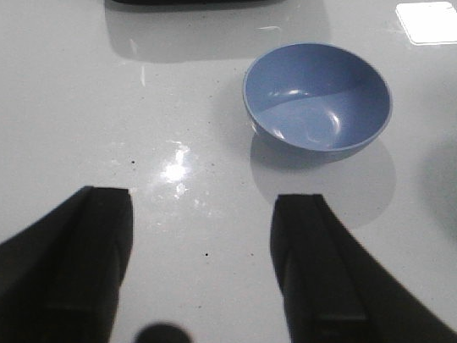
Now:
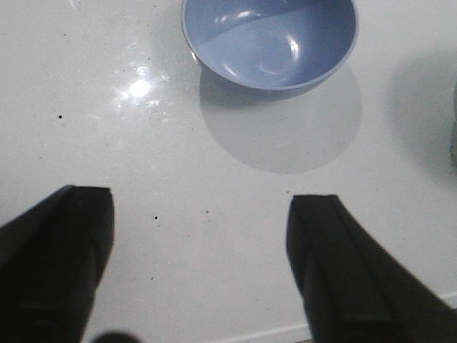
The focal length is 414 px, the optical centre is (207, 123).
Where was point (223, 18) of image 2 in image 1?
[276, 94]
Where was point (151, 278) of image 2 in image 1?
[198, 308]
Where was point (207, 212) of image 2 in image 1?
[252, 254]
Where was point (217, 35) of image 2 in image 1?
[268, 107]
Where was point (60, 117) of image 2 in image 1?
[133, 162]
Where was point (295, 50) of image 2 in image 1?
[337, 124]
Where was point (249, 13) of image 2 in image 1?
[298, 91]
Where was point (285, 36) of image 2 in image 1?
[328, 113]
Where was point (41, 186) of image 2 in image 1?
hidden
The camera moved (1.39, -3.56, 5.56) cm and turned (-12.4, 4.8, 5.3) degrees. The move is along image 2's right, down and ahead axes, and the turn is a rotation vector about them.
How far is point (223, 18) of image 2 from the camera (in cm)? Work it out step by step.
Same point in image 1: (276, 94)
Lens distortion: small
With the camera's turn undone = (276, 94) rotated by (12.4, -4.8, -5.3) degrees = (235, -3)
Disparity in y = -3 − 18 = -21 px
Pixels from centre = -3 − 123 = -126 px
Depth = (focal length × move down − pixels from centre × move ahead) ÷ disparity = (414 × (-3.56) − (-126) × 5.56) ÷ (-21) = (-1473.84 − (-700.56)) ÷ (-21) = -773.28 ÷ (-21) = 36.8 cm
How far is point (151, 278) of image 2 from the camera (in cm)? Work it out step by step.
Same point in image 1: (198, 308)
Lens distortion: small
With the camera's turn undone = (198, 308) rotated by (12.4, -4.8, -5.3) degrees = (177, 211)
Disparity in y = 211 − 278 = -67 px
Pixels from centre = 211 − 123 = 88 px
Depth = (focal length × move down − pixels from centre × move ahead) ÷ disparity = (414 × (-3.56) − 88 × 5.56) ÷ (-67) = (-1473.84 − 489.28) ÷ (-67) = -1963.12 ÷ (-67) = 29.3 cm
